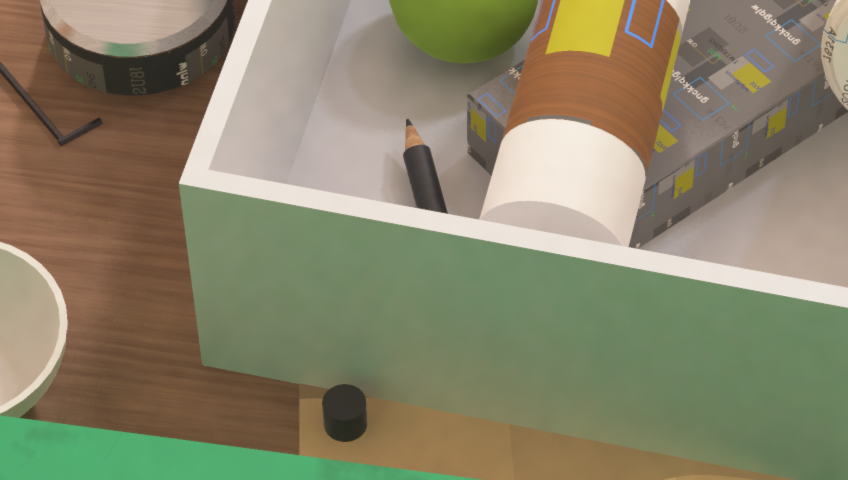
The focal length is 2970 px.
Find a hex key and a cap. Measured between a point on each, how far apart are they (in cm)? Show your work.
Hex key: at (42, 115), depth ≈ 130.6 cm
Cap: at (344, 413), depth ≈ 119.0 cm
Offset in the image plane ≈ 18.4 cm
Depth offset = 130.6 - 119.0 = 11.6 cm
Straight-line distance = sqrt(offset in the image plane^2 + depth offset^2) = sqrt(18.4^2 + 11.6^2) = 21.8 cm
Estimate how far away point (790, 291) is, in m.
1.095
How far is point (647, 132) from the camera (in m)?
1.189
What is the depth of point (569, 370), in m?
1.165
